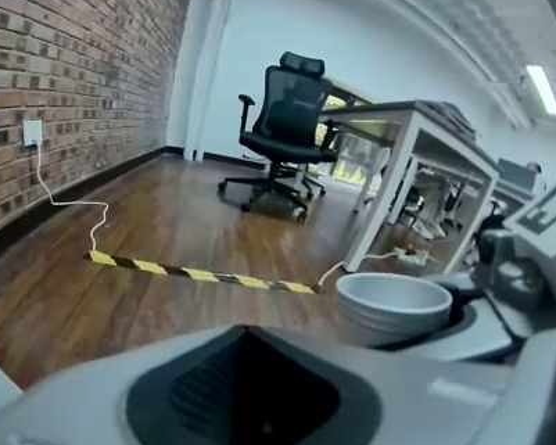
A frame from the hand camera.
> please estimate depth for the point at (376,68)
Report lengths in cm. Return JSON.
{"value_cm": 223}
> please estimate depth for the point at (203,137)
Report lengths in cm. Return JSON.
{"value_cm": 202}
> please estimate depth for the point at (236,149)
Report lengths in cm. Return JSON.
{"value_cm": 228}
> please estimate depth for the point at (146,155)
Report lengths in cm. Return JSON.
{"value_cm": 155}
